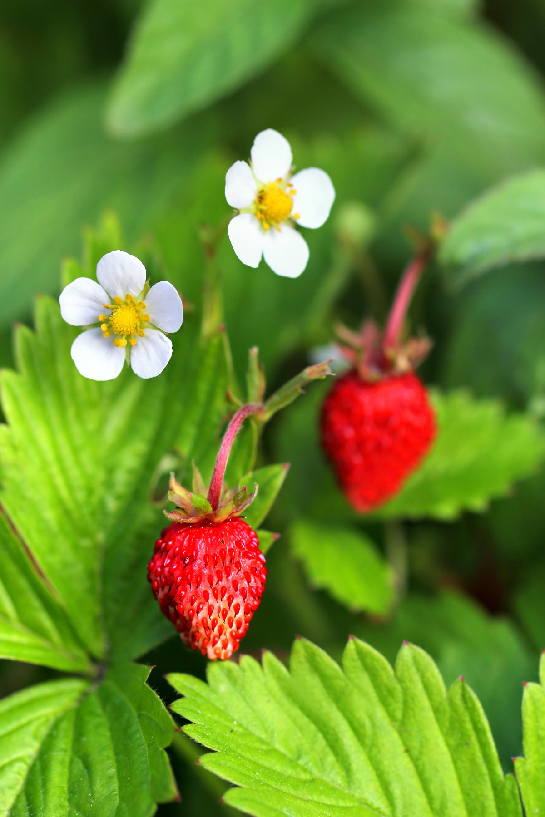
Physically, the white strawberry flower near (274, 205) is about 1.7 centimetres in length.
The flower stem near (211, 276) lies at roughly 13.7 centimetres from the camera.
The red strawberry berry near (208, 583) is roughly 1.2 centimetres across.
